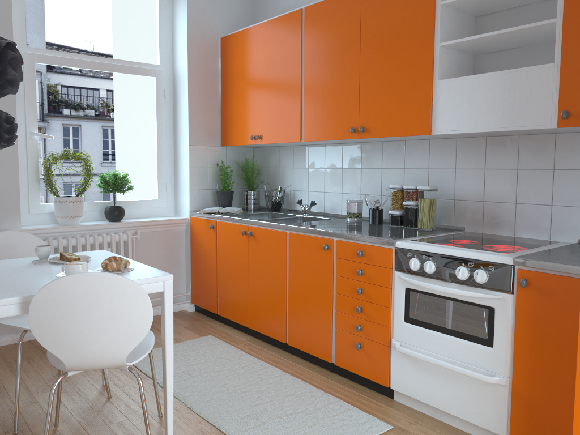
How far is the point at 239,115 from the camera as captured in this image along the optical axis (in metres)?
4.13

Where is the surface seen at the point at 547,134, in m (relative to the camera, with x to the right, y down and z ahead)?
(1.42, -0.40, 2.61)

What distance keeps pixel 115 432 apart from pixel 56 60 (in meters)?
2.70

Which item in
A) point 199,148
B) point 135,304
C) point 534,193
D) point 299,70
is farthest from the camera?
point 199,148

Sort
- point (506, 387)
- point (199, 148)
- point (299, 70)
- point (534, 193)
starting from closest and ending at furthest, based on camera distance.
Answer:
point (506, 387), point (534, 193), point (299, 70), point (199, 148)

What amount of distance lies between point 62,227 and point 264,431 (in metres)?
2.16

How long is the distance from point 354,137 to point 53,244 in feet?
7.23

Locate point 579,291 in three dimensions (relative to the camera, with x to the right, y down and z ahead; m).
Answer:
(1.16, 0.30, 1.91)

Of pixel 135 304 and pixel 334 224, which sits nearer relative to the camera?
pixel 135 304

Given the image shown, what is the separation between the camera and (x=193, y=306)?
4318 mm

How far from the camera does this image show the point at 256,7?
447 cm

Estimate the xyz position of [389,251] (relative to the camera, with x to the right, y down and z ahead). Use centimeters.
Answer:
(60, 20, 261)

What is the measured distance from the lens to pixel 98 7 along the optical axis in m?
3.93

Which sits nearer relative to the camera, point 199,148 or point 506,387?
point 506,387

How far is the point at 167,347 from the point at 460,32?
7.44 feet

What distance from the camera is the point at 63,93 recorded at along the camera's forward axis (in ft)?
12.4

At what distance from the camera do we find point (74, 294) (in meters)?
1.77

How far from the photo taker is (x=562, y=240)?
258 cm

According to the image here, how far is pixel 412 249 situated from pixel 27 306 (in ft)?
5.70

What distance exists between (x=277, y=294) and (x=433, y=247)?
1.27m

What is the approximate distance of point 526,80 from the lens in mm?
2338

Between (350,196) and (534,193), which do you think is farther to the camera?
(350,196)

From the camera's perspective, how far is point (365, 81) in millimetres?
3073
